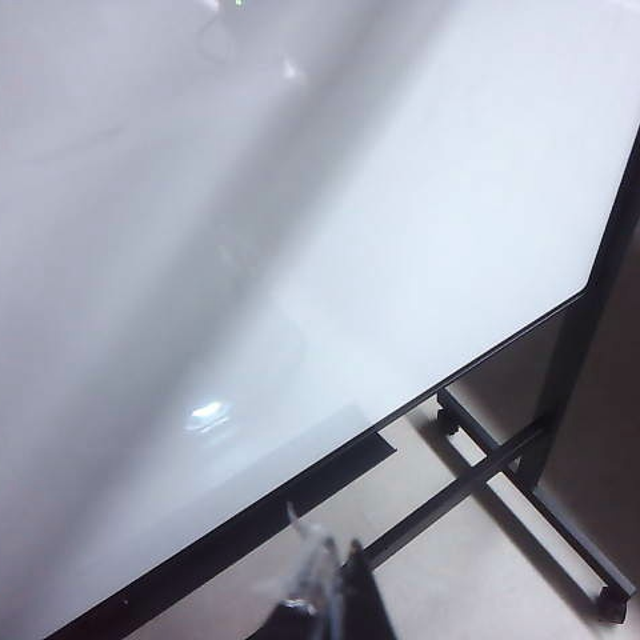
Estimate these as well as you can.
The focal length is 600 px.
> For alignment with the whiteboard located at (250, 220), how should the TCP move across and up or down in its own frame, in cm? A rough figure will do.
left 8, then down 4
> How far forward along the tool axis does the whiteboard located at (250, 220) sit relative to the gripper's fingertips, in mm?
267
